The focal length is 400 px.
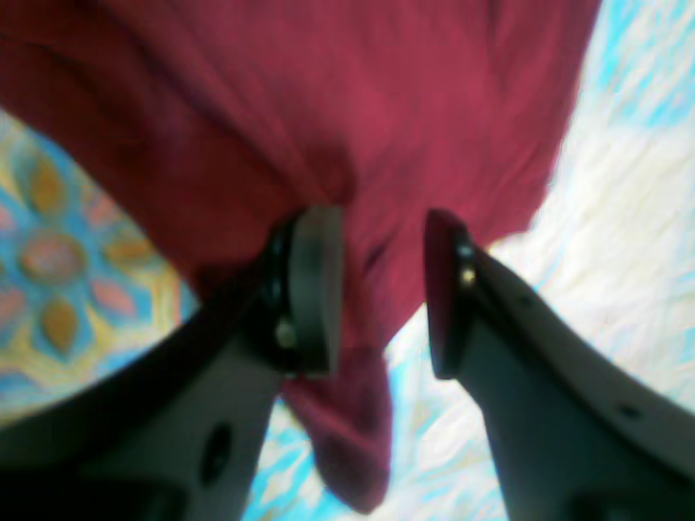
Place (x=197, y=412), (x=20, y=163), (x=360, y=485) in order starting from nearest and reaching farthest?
(x=197, y=412), (x=20, y=163), (x=360, y=485)

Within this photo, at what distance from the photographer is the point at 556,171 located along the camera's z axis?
193 mm

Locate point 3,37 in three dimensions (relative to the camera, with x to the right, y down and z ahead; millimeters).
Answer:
(-98, -64, 119)

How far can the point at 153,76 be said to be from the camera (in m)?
0.13

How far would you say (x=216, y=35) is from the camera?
13.5 centimetres

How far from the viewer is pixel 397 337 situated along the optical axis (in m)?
0.18

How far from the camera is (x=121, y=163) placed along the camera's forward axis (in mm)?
134

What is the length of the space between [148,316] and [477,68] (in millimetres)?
165

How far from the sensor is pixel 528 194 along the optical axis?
190 millimetres

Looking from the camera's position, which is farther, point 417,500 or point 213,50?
point 417,500

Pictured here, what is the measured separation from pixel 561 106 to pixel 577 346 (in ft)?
0.54

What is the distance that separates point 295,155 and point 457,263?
0.09m

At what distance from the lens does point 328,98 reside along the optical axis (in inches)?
5.92

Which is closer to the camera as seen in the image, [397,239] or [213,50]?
[213,50]

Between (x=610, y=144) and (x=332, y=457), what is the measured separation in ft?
0.69

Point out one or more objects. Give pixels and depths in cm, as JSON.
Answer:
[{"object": "t-shirt", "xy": [361, 108], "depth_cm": 15.5}]

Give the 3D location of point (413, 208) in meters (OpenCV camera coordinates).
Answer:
(0.030, -0.023, 0.174)

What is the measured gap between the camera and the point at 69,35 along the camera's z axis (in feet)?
0.41
